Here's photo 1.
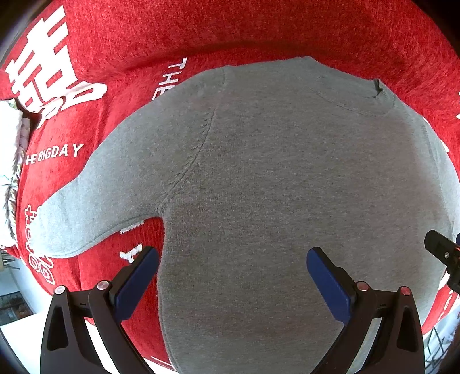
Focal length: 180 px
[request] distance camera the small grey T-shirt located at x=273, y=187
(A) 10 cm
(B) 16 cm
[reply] B
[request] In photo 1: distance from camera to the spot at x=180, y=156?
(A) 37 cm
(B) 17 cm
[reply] B
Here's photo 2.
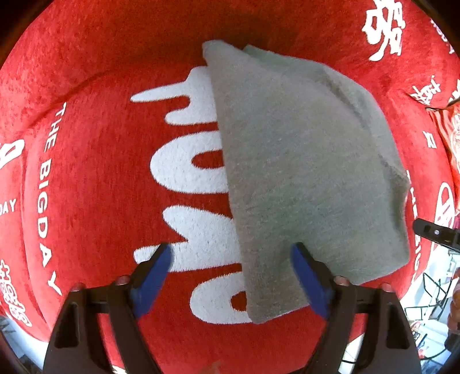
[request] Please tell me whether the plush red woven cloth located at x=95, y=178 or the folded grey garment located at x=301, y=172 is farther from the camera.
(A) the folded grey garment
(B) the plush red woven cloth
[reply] B
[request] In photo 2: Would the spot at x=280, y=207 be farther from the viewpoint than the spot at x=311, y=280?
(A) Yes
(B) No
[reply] A
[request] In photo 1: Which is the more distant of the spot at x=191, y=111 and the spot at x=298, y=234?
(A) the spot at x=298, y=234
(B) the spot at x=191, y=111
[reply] B
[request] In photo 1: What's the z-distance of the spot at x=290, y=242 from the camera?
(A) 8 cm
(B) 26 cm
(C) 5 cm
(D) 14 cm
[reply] D
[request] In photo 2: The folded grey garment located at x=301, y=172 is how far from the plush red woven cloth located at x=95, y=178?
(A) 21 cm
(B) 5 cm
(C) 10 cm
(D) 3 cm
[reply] A
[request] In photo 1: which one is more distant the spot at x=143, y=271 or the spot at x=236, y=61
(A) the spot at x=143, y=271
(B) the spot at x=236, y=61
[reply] B
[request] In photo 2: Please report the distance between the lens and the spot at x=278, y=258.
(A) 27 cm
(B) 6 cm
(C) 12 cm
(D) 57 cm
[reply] C
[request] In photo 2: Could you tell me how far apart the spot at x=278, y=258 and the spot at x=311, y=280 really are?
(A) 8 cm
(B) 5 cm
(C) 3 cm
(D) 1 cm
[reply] B
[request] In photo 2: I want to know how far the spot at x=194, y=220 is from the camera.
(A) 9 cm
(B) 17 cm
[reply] B
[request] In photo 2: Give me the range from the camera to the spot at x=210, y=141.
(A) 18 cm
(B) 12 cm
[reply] A
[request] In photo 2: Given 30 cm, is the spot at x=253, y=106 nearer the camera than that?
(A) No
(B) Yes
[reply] B
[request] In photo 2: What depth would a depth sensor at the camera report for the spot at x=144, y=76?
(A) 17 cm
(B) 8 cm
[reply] A
